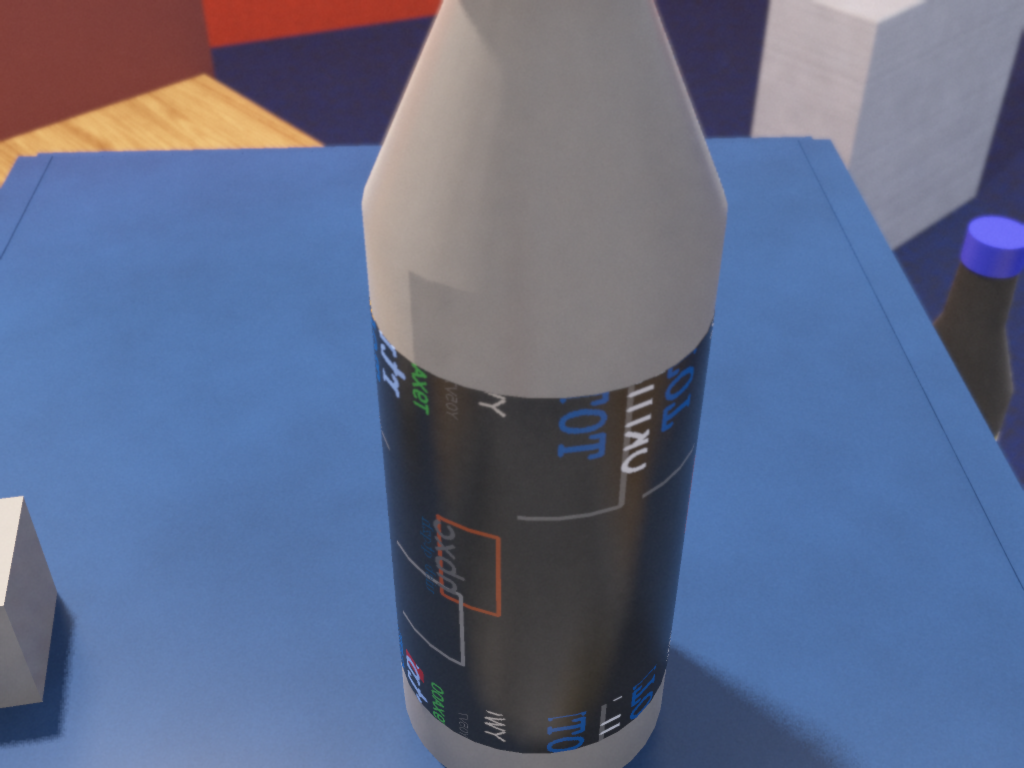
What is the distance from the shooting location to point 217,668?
0.874 feet

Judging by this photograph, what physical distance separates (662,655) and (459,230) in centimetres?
11.1

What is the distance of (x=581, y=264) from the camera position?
0.538 feet

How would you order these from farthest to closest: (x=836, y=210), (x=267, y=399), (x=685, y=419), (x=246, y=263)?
(x=836, y=210), (x=246, y=263), (x=267, y=399), (x=685, y=419)

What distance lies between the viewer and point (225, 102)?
1.220m

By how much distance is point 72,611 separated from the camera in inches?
10.97

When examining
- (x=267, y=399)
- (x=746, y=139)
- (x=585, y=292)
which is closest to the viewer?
(x=585, y=292)

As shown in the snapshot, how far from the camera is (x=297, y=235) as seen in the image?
406 millimetres

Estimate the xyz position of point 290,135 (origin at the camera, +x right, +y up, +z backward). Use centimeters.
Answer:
(-21.6, 24.2, -116.5)

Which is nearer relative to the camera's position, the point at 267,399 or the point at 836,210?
the point at 267,399

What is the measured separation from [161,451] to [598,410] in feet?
0.588

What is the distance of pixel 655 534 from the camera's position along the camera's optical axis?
20.5 centimetres

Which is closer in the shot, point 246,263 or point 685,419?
point 685,419

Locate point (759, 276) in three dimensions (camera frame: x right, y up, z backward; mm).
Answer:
(80, 35, -388)

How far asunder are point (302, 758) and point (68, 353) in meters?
0.163

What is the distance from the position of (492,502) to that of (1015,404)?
2018 millimetres

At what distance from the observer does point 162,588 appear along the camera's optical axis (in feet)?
0.933

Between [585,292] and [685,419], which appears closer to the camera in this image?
[585,292]

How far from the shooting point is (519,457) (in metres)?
0.184

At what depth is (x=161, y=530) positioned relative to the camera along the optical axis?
299 mm

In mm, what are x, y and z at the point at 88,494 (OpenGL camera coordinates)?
(-109, -29, -309)

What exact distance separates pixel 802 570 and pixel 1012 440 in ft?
5.968

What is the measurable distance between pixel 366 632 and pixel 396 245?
0.422 ft
